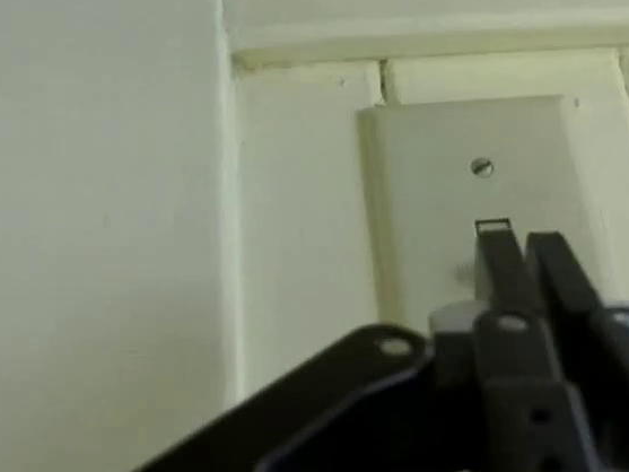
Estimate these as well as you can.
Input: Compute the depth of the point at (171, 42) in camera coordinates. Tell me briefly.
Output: Close to 24.8 centimetres.
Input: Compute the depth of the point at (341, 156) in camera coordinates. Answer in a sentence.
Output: The depth is 25.1 centimetres.
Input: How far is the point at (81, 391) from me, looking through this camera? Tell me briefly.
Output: Roughly 20.7 centimetres from the viewpoint.
